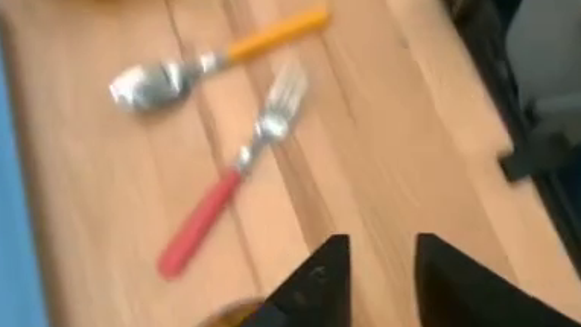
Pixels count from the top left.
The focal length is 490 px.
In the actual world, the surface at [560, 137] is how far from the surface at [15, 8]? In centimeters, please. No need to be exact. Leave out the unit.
49
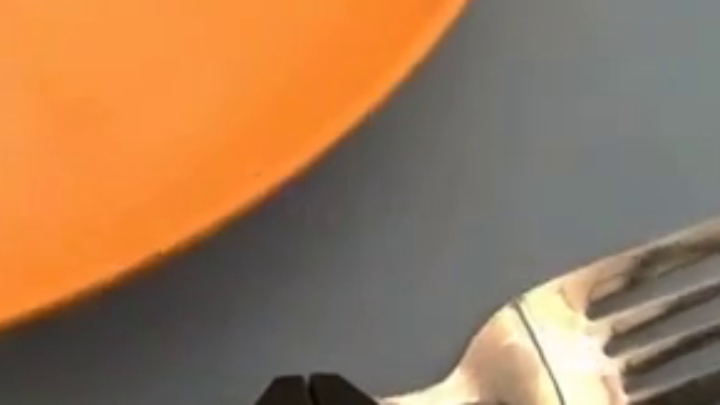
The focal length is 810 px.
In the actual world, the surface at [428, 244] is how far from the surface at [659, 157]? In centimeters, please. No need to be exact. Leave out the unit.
4
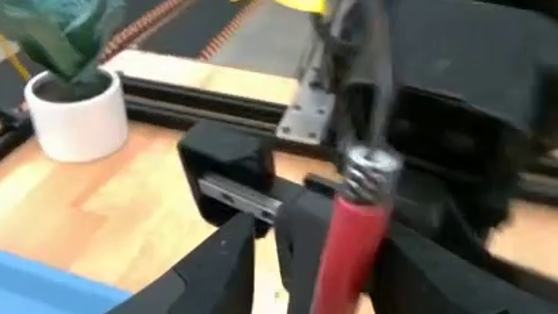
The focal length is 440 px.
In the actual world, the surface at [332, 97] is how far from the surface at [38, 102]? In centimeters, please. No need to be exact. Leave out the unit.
34
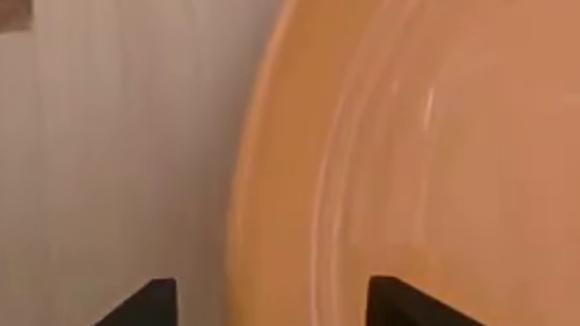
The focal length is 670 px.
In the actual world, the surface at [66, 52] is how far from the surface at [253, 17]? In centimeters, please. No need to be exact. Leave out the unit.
4
